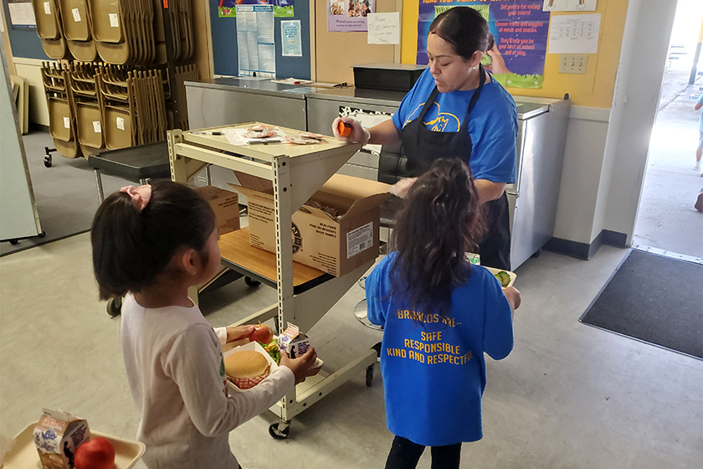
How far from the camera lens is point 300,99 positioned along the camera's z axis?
3.37m

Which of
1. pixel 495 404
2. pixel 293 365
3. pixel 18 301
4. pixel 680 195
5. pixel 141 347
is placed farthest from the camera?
pixel 680 195

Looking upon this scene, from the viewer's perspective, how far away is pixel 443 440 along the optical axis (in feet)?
4.05

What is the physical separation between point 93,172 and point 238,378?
15.4 feet

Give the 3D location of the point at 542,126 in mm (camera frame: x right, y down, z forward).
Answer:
(1015, -571, 2855)

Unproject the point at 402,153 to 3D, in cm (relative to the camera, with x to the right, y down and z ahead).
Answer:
(24, -39, 258)

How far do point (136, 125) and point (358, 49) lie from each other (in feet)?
7.21

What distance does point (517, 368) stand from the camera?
2262mm

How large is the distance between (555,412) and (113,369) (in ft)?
5.82

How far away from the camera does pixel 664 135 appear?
6773mm

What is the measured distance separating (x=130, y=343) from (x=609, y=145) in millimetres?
2970

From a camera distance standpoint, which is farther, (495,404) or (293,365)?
(495,404)

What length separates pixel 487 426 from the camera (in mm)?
1918

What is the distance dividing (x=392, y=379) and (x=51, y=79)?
220 inches

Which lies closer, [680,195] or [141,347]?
[141,347]

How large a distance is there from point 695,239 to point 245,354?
11.3ft

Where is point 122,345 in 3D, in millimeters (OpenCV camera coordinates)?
(-448, 217, 1054)

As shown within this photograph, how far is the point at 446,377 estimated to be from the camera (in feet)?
3.95

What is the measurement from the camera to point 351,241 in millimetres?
1706

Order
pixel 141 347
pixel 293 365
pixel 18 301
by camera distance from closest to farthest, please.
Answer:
pixel 141 347
pixel 293 365
pixel 18 301

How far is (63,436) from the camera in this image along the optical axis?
86 cm

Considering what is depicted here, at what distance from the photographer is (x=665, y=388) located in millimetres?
2133
